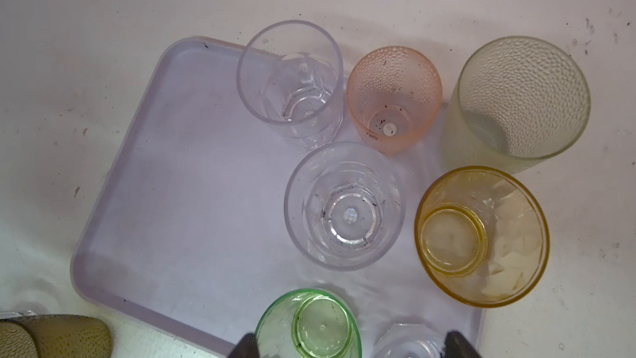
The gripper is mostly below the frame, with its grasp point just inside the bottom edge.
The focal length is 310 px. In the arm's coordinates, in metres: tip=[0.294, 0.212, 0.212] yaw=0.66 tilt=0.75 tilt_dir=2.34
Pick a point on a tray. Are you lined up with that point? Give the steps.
Tray: pixel (188, 256)
Spot straight below the gripper: (364, 294)
Error right in the image ≈ -0.170 m
Error up in the image ≈ 0.032 m
Image right, in the arm's axes = (cos(yaw), sin(yaw)) = (cos(0.66), sin(0.66)) = (0.790, 0.613)
Image up, in the arm's axes = (-sin(yaw), cos(yaw)) = (-0.613, 0.790)
Move = error right × image right + error up × image up = -0.170 × (0.790, 0.613) + 0.032 × (-0.613, 0.790) = (-0.154, -0.079) m
New position = tip + move = (0.294, 0.212) + (-0.154, -0.079) = (0.140, 0.133) m
Length of the move = √((-0.154)² + (-0.079)²) = 0.173 m
Lined up (within 0.02 m)? 0.173 ≥ 0.02, so no
